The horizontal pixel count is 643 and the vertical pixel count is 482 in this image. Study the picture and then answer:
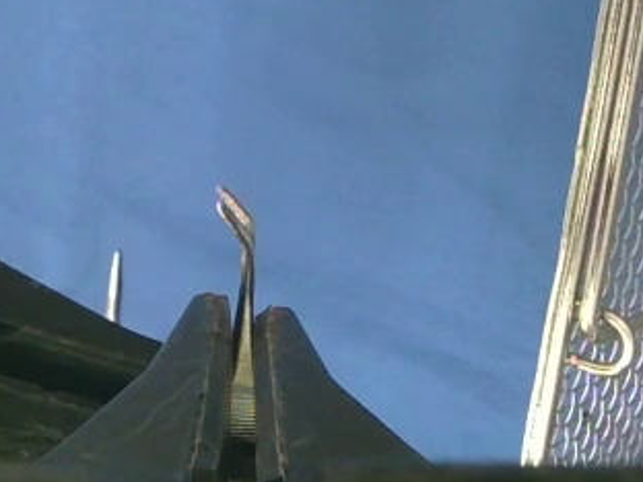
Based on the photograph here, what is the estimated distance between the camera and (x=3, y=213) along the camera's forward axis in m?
0.640

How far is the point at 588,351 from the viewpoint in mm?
226

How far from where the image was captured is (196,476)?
0.078 m

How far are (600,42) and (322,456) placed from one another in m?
0.154

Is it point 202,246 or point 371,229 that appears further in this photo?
point 202,246

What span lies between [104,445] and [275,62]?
324 mm

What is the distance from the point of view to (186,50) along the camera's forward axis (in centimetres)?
44.3

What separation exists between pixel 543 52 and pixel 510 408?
12.4 cm

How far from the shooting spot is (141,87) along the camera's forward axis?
0.477 m

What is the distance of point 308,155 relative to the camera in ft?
1.265

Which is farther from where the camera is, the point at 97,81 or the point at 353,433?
the point at 97,81

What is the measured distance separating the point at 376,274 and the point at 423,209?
0.125ft

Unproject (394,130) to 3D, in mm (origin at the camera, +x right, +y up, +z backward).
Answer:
(28, 43, -348)

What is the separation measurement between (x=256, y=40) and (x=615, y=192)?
0.230m

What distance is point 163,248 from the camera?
479 millimetres

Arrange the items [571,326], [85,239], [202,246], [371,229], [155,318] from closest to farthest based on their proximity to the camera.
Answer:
[571,326] < [371,229] < [202,246] < [155,318] < [85,239]

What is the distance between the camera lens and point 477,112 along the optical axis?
1.044 feet

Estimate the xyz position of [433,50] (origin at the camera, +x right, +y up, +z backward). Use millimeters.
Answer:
(41, 70, -328)

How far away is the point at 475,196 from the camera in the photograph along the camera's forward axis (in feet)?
1.058

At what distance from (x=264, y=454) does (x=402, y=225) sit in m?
0.269

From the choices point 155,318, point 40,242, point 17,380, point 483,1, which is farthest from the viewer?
point 40,242

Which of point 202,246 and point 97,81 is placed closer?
point 202,246

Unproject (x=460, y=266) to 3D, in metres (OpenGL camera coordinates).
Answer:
(0.050, -0.009, -0.331)
